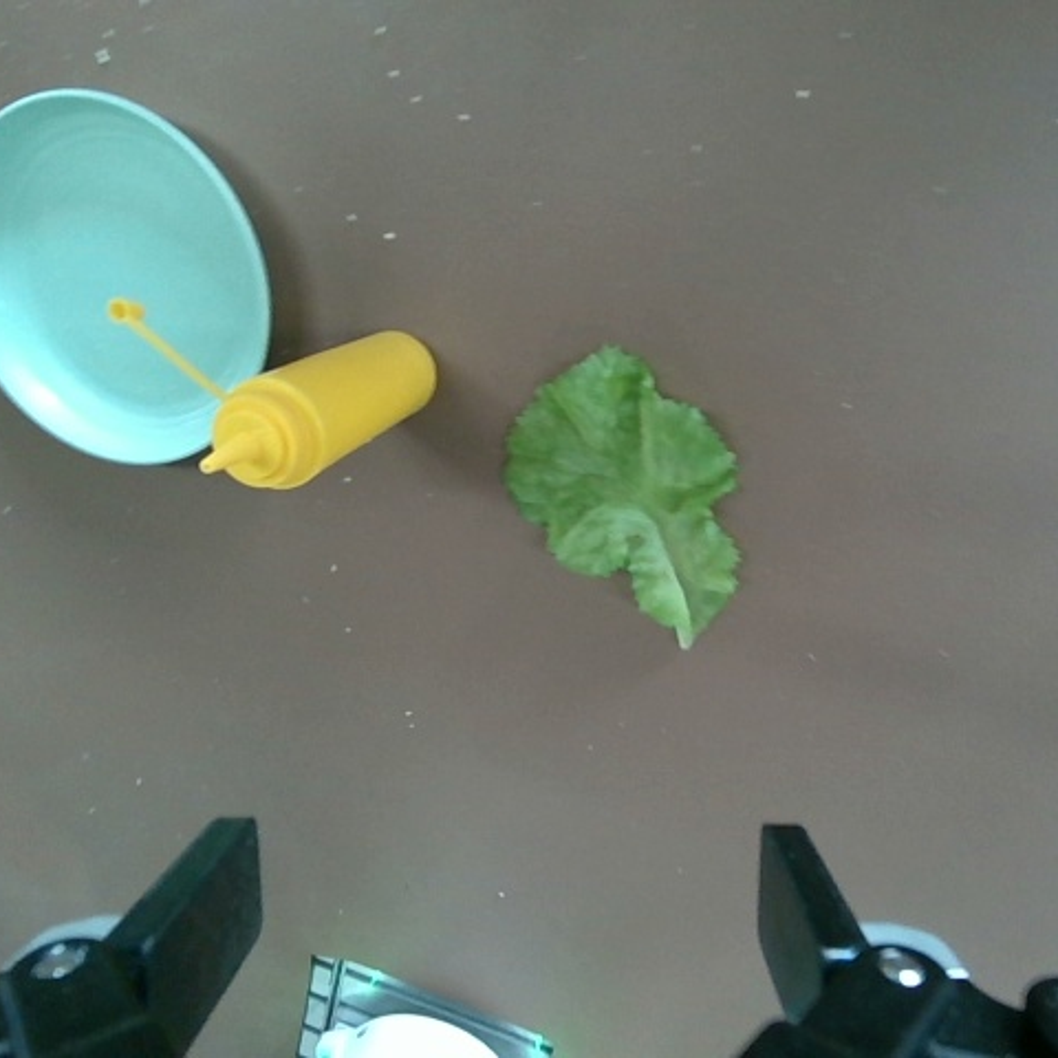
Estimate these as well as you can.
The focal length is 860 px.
### From the camera's view, which of right or left makes the statement 'the lettuce leaf lies to the ___ of the yellow squeeze bottle located at 320,406' true?
right

### To move the view from the yellow squeeze bottle located at 320,406 over to the lettuce leaf, should the frame pan left or right?
right

### If the mint-green plate located at 95,245 were nudged toward the picture's centre line, which way would it travel, left or right?
right

